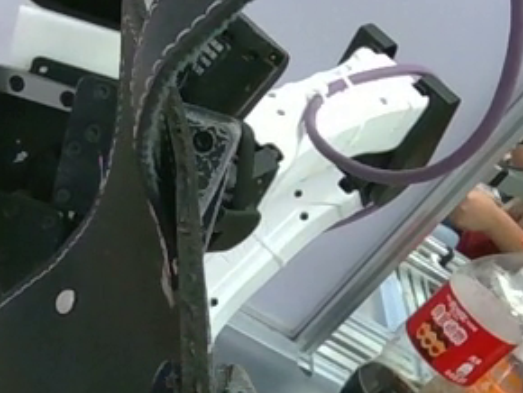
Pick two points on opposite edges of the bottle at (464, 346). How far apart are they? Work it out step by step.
Real span ≈ 10.2 cm
Edge pixels: (429, 299), (486, 374)
Span in pixels = √((486 - 429)² + (374 - 299)²) = 94 px
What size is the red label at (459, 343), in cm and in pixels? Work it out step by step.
Real span ≈ 10.1 cm
Edge pixels: (422, 306), (488, 372)
Span in pixels = √((488 - 422)² + (372 - 306)²) = 93 px
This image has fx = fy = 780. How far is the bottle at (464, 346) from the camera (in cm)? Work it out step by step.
Distance from the camera = focal length × real span / span in pixels = 780 × 10.2 / 94 = 84.6 cm
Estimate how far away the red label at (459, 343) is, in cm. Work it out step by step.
Distance from the camera = focal length × real span / span in pixels = 780 × 10.1 / 93 = 84.7 cm
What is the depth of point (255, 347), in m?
0.99
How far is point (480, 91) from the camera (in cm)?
83.6
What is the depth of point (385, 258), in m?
0.95
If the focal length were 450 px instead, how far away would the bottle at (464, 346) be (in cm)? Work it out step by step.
Distance from the camera = focal length × real span / span in pixels = 450 × 10.2 / 94 = 48.8 cm
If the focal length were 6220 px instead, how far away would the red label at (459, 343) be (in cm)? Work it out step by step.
Distance from the camera = focal length × real span / span in pixels = 6220 × 10.1 / 93 = 675.5 cm
